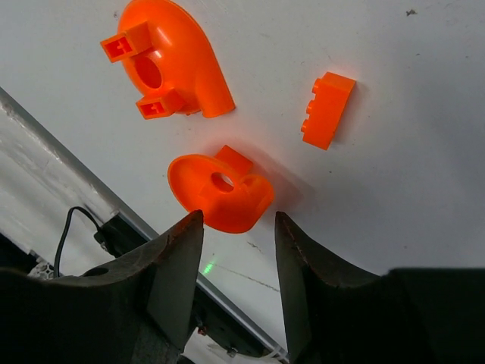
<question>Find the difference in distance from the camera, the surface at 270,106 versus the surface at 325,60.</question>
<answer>Approximately 2.0 cm</answer>
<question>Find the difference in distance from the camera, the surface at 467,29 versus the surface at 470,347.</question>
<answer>Approximately 4.3 cm</answer>
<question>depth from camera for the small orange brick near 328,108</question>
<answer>Approximately 9.5 cm</answer>
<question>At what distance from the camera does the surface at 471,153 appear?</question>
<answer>Approximately 9.0 cm</answer>
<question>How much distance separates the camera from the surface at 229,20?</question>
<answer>Approximately 9.8 cm</answer>
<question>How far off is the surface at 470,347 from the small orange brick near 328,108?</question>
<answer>Approximately 7.7 cm</answer>
